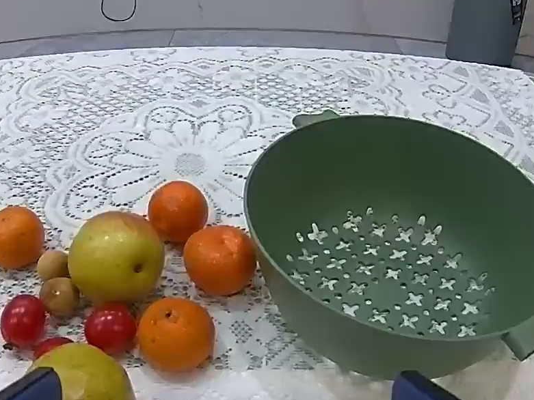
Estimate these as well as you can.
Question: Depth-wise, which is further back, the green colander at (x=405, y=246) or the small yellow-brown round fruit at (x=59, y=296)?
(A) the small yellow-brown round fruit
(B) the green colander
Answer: (B)

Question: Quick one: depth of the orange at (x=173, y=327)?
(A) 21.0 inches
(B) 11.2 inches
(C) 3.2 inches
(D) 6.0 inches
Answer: (B)

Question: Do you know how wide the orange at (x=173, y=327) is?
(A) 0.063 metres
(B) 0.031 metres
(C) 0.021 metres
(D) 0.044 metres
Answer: (D)

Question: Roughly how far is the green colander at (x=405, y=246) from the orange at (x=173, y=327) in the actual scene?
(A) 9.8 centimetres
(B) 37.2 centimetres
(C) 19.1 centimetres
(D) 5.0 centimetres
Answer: (C)

